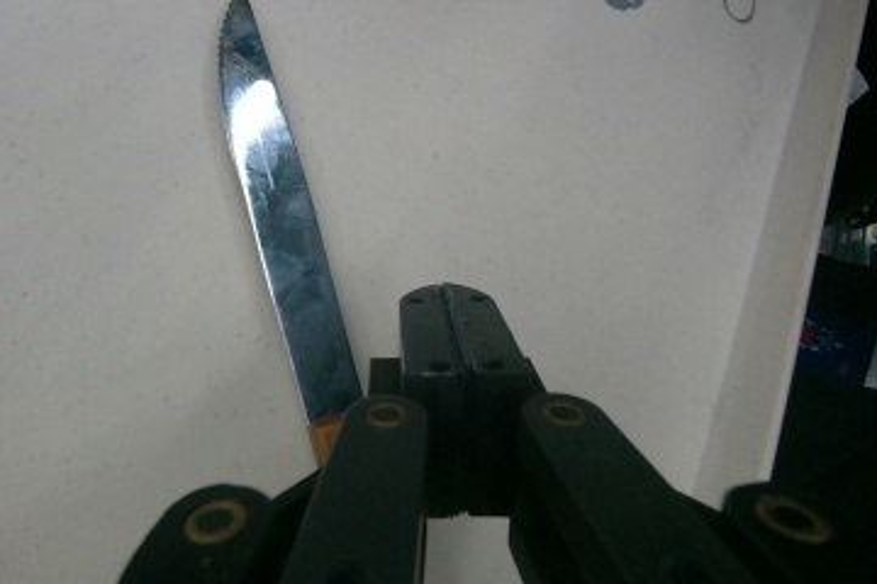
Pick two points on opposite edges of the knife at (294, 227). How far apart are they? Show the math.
Real span ≈ 1.4 cm
Edge pixels: (257, 238), (315, 221)
Span in pixels = √((315 − 257)² + (238 − 221)²) = 60 px
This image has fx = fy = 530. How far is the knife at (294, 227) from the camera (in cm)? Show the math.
Depth = focal length × real span / span in pixels = 530 × 1.4 / 60 = 12.4 cm
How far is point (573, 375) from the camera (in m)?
0.138
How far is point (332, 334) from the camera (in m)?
0.123
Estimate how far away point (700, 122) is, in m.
0.176
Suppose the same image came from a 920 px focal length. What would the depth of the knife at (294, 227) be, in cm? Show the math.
Depth = focal length × real span / span in pixels = 920 × 1.4 / 60 = 21.5 cm
